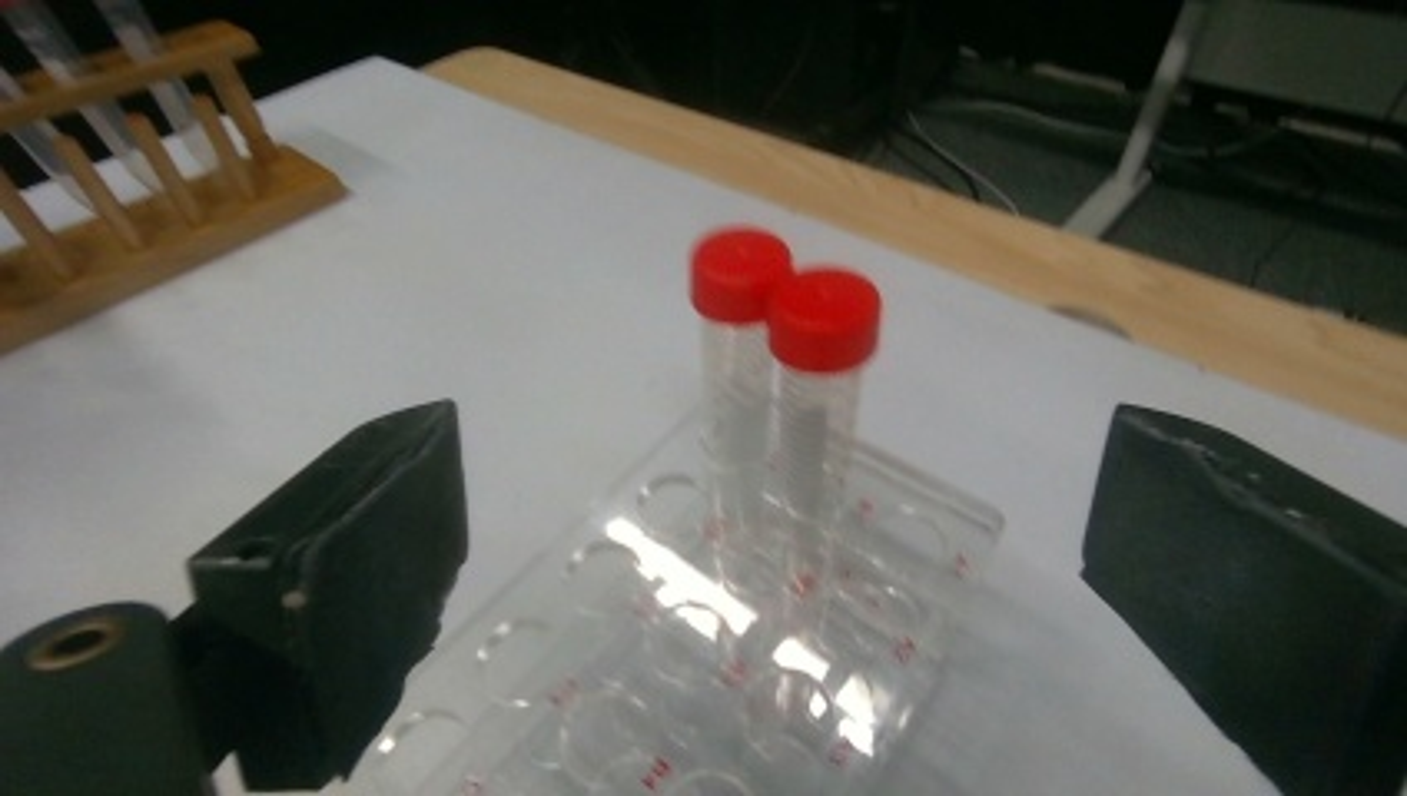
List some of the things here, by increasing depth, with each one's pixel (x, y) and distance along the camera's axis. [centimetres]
- glass test tube: [824, 326]; 12.6 cm
- clear vial with red cap: [735, 276]; 13.9 cm
- clear plastic well plate: [658, 648]; 14.8 cm
- glass test tube: [38, 137]; 34.3 cm
- wooden test tube rack: [58, 276]; 34.4 cm
- glass test tube: [97, 124]; 35.5 cm

